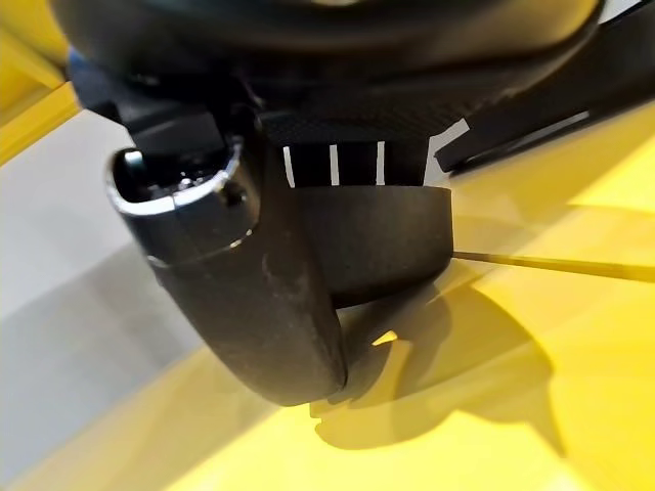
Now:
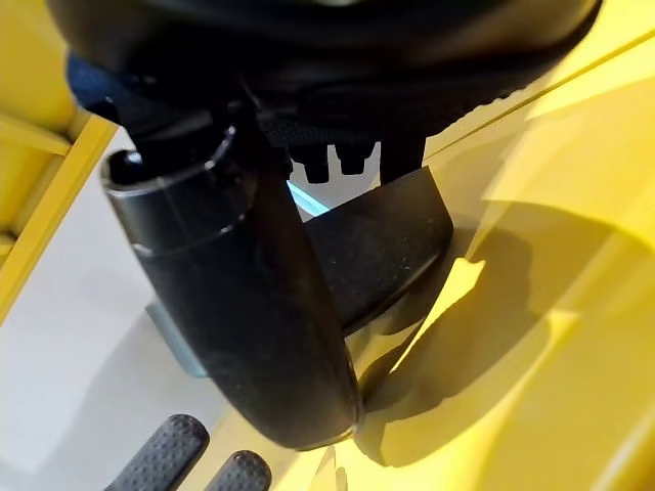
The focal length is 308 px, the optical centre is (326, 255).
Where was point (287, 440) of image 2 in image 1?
on the gripper
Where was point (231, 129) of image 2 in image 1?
on the gripper
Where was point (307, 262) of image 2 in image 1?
on the gripper
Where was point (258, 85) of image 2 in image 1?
on the gripper
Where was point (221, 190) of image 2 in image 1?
on the gripper
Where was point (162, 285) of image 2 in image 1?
on the gripper
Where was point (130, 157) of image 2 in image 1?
on the gripper
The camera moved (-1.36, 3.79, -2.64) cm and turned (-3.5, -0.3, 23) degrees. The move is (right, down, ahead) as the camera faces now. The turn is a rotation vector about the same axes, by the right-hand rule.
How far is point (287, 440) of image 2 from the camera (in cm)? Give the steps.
Match in image 1: it moves with the camera, so can't triangulate
Estimated depth ≈ 8.2 cm
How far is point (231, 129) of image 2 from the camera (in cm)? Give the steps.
Match in image 1: it moves with the camera, so can't triangulate
Estimated depth ≈ 5.2 cm
